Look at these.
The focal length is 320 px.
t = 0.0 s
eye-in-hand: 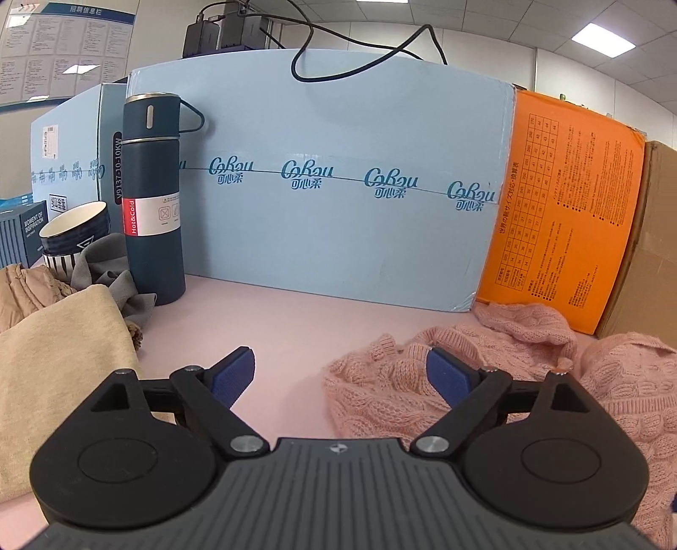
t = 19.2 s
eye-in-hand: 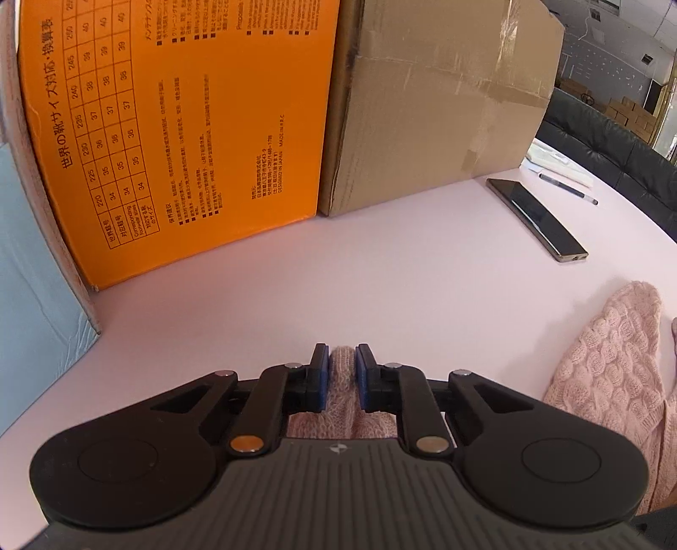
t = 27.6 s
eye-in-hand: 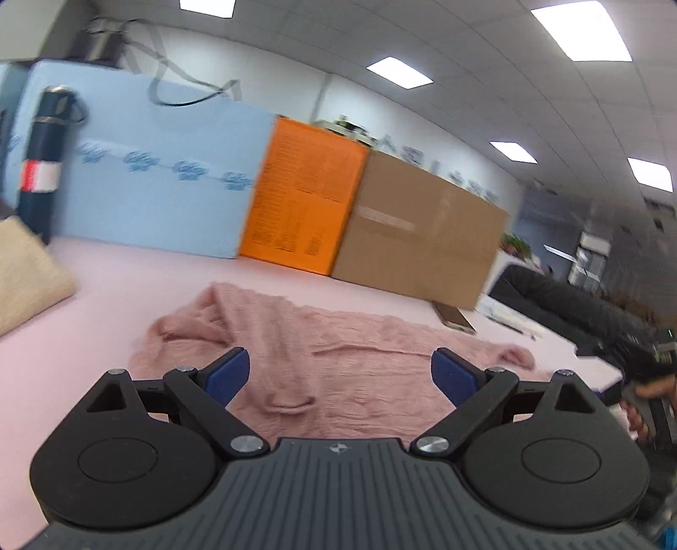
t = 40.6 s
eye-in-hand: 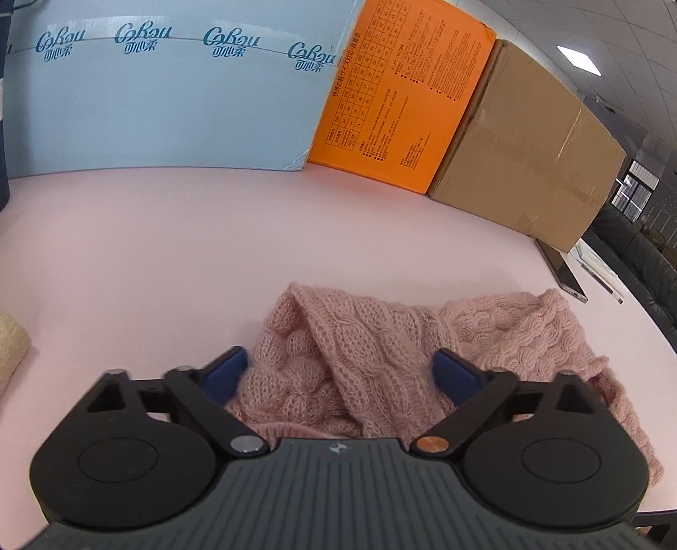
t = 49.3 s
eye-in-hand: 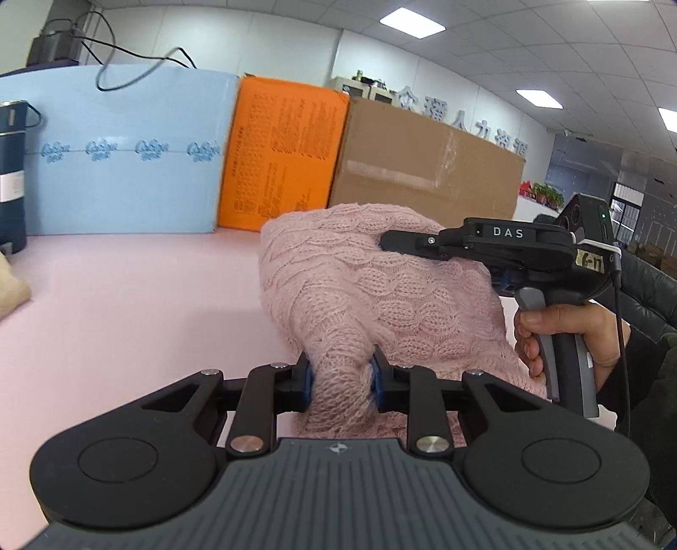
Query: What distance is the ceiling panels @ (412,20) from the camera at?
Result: 2602 mm
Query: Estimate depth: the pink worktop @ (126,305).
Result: 278 mm
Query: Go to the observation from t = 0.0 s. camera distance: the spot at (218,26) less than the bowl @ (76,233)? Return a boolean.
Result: False
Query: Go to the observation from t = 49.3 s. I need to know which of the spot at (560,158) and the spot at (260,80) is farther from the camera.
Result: The spot at (560,158)
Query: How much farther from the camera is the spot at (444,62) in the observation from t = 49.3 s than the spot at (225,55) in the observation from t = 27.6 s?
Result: 494 mm
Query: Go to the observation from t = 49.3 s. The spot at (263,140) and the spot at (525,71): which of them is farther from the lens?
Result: The spot at (525,71)
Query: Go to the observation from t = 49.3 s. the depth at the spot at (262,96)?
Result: 483 mm
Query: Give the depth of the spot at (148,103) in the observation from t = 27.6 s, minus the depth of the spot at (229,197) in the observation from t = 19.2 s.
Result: 169 mm
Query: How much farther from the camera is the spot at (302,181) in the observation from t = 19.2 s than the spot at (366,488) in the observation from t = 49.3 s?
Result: 186 mm
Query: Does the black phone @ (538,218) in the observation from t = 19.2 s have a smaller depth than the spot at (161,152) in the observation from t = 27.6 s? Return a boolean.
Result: True
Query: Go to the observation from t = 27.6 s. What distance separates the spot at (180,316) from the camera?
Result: 269 mm
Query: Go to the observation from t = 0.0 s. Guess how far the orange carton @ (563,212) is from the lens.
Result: 314 mm
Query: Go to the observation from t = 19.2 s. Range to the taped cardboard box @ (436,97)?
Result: 228 mm
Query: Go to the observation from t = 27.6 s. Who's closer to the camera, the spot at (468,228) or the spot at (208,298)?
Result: The spot at (208,298)
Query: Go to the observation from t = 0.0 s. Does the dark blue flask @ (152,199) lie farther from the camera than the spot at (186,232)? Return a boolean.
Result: False
